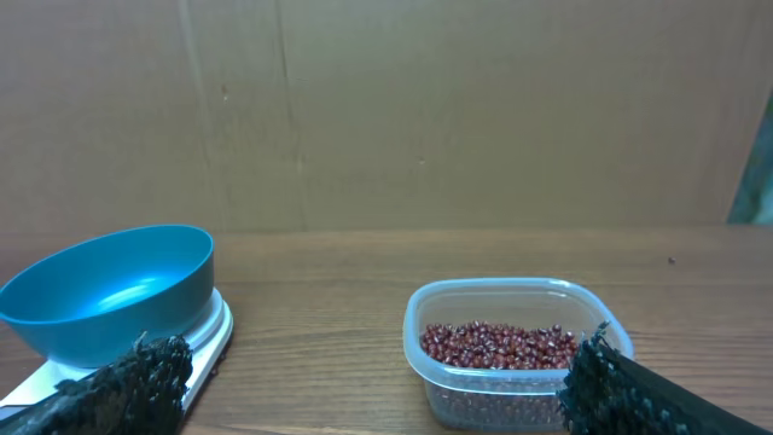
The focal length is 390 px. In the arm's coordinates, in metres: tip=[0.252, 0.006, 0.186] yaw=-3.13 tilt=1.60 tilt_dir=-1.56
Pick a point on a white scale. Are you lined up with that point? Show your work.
White scale: at (208, 336)
Spot straight below the gripper: below the image
Gap right in the image ≈ -0.174 m
Gap up in the image ≈ 0.217 m
Image right, in the arm's axes = (cos(yaw), sin(yaw)) = (cos(-3.13), sin(-3.13)) = (-1.000, -0.012)
Image up, in the arm's axes = (-sin(yaw), cos(yaw)) = (0.012, -1.000)
Move = gap right × image right + gap up × image up = -0.174 × (-1.000, -0.012) + 0.217 × (0.012, -1.000) = (0.177, -0.215) m
Target = tip + move = (0.252, 0.006) + (0.177, -0.215) = (0.429, -0.209) m
Length of the move = √(0.177² + (-0.215)²) = 0.278 m
Lined up (within 0.02 m)? 0.278 ≥ 0.02, so no
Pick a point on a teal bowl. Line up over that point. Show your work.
Teal bowl: at (125, 285)
Spot straight below the gripper: below the image
Gap right in the image ≈ -0.286 m
Gap up in the image ≈ 0.276 m
Image right, in the arm's axes = (cos(yaw), sin(yaw)) = (cos(-3.13), sin(-3.13)) = (-1.000, -0.012)
Image up, in the arm's axes = (-sin(yaw), cos(yaw)) = (0.012, -1.000)
Move = gap right × image right + gap up × image up = -0.286 × (-1.000, -0.012) + 0.276 × (0.012, -1.000) = (0.289, -0.273) m
Target = tip + move = (0.252, 0.006) + (0.289, -0.273) = (0.541, -0.267) m
Length of the move = √(0.289² + (-0.273)²) = 0.398 m
Lined up to begin with (within 0.02 m)? 0.398 ≥ 0.02, so no
